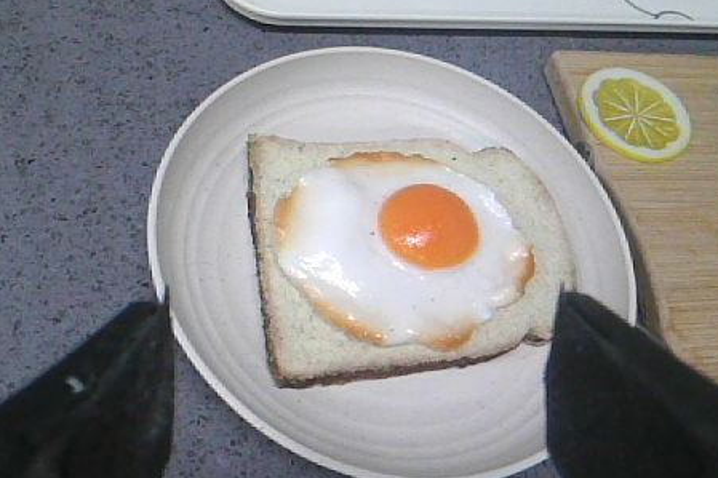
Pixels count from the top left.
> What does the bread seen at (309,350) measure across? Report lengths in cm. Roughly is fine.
13 centimetres
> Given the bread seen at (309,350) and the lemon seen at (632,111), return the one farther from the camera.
the lemon
